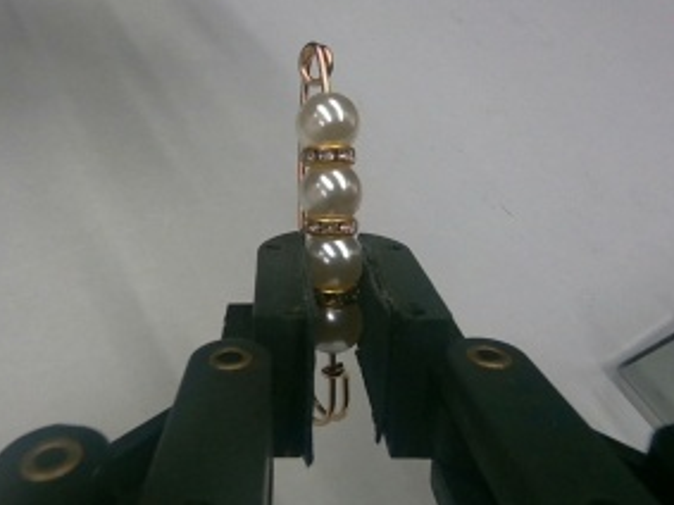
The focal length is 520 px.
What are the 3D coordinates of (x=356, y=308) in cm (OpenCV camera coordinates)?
(0.3, 0.9, 8.9)

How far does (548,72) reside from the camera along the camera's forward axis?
0.915ft

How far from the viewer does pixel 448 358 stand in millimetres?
71

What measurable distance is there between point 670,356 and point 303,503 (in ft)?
0.355

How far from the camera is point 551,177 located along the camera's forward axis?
0.231 m

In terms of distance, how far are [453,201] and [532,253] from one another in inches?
1.38

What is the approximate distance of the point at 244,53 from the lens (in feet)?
0.776

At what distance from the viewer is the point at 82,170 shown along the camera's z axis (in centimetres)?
17.9

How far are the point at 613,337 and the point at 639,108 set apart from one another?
14.7 cm

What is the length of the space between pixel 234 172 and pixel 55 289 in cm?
7.6

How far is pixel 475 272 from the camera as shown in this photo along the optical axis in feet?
0.630

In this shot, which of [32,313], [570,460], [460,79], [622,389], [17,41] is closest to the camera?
[570,460]

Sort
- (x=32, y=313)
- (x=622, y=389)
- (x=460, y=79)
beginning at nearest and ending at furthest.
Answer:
(x=32, y=313) < (x=622, y=389) < (x=460, y=79)

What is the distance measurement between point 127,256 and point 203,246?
0.082 ft

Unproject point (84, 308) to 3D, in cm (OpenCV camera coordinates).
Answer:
(-7.7, 1.7, 15.0)

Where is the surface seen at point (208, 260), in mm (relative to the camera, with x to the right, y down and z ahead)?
(-43, 3, 170)

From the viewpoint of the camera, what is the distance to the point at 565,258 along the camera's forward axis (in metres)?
0.206

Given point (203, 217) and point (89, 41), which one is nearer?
point (203, 217)

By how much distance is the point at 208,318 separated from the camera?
15.8 cm

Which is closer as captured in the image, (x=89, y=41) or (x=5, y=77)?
(x=5, y=77)

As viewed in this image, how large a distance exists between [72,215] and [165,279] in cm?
4.1

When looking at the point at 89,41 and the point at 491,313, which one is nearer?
the point at 491,313

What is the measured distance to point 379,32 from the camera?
10.61 inches
